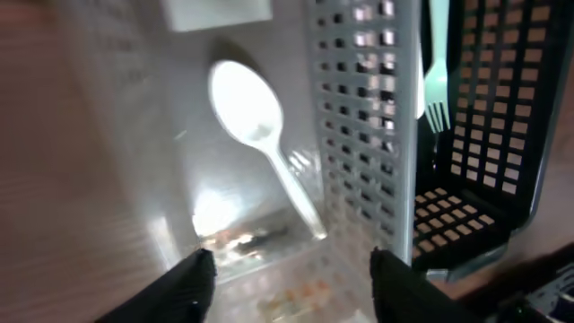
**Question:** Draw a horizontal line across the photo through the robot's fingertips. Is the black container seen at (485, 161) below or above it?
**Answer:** Above

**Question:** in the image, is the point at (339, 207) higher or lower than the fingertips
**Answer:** Higher

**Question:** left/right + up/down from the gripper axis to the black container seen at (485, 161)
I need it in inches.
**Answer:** Right: 6.4 in, down: 1.2 in

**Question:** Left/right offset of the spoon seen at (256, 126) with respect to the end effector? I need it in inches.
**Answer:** Left: 0.9 in

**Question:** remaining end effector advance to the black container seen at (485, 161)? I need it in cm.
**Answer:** 14.1 cm

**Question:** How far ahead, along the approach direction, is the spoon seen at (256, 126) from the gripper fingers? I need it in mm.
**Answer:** 123 mm

